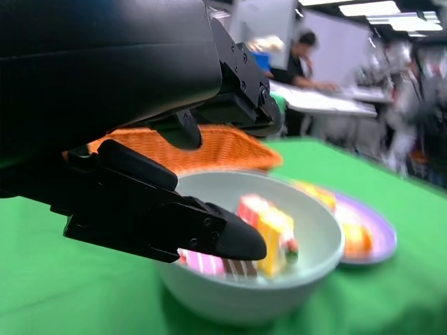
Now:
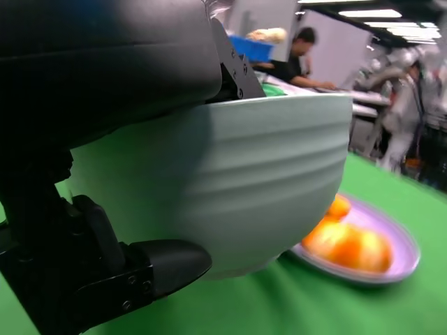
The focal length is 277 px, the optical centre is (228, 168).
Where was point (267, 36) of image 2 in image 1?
[266, 46]
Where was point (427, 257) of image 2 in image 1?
[409, 242]
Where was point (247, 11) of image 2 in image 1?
[246, 21]
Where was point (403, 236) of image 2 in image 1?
[386, 224]
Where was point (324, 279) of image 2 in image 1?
hidden
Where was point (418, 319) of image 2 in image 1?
[394, 290]
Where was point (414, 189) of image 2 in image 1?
[405, 183]
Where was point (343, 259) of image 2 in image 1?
hidden
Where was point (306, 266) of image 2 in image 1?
hidden
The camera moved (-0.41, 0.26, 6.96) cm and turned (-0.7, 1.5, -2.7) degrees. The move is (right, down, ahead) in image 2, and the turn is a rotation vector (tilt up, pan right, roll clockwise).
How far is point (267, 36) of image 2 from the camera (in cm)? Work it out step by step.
In image 1: (266, 46)
Lens distortion: small
Without the rotation = (266, 46) rotated by (0.7, -1.5, 2.7) degrees = (265, 44)
Parallax in y = 44 - 36 = 8 px, too small to triangulate
Depth: about 120.0 cm
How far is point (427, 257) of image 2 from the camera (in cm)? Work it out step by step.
In image 1: (409, 242)
Lens distortion: small
Without the rotation = (409, 242) rotated by (0.7, -1.5, 2.7) degrees = (395, 245)
Parallax in x = 395 - 427 = -32 px
Pixels from centre = 395 - 228 = 167 px
Depth = (focal length * move right - pixels from centre * move ahead) / parallax = (277 * (-0.41) - 167 * 6.96) / (-32) = (-113.57 - 1162.32) / (-32) = -1275.89 / (-32) = 39.9 cm
